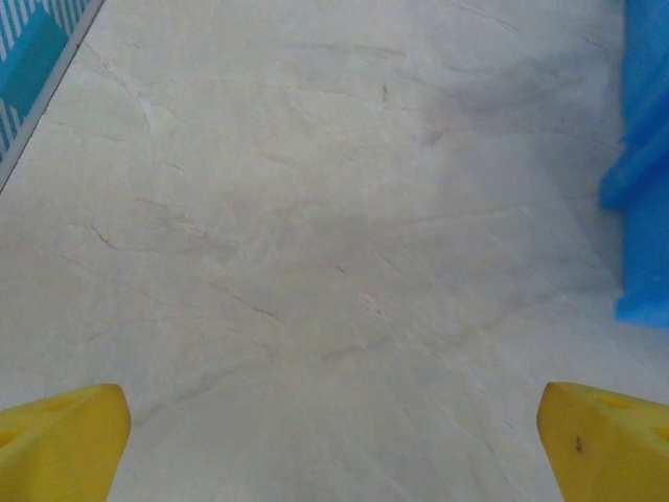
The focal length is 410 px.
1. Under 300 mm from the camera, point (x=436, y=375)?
yes
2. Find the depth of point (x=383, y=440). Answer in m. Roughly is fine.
0.17 m
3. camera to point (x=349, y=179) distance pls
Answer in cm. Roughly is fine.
22 cm
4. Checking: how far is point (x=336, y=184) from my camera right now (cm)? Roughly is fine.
22 cm
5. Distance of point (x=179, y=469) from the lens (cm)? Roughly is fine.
18 cm
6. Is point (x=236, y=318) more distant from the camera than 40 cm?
no
